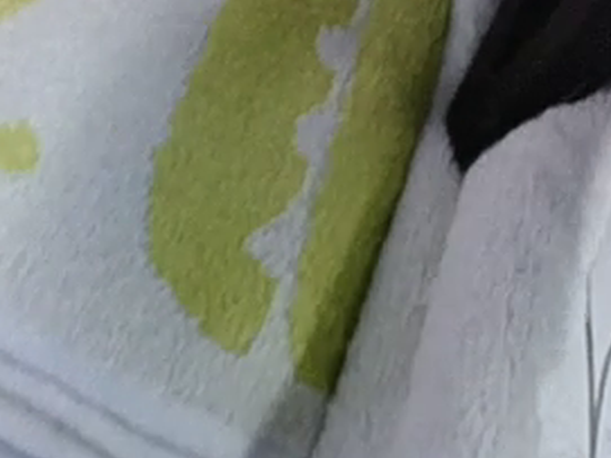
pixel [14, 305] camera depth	10.7 cm
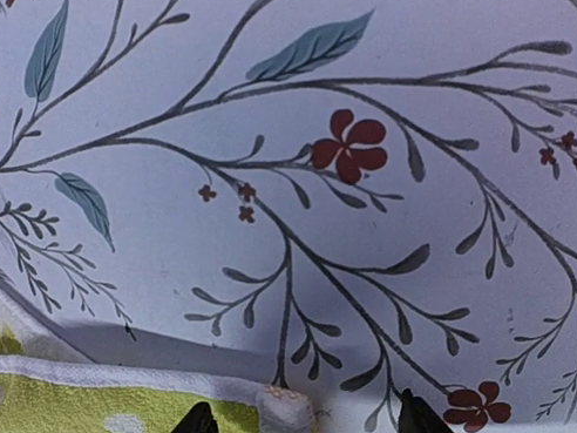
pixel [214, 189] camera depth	9.2 cm
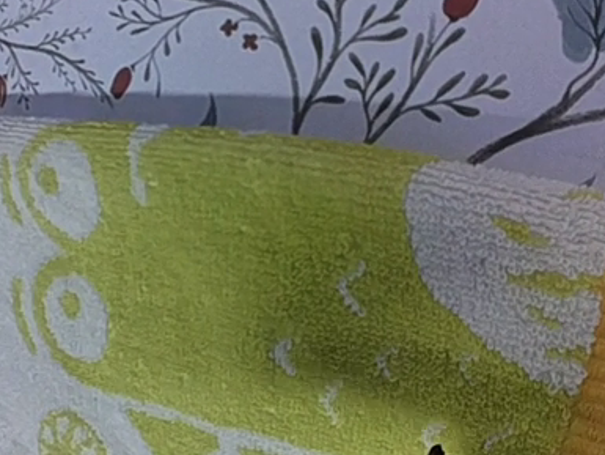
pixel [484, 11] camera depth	9.8 cm
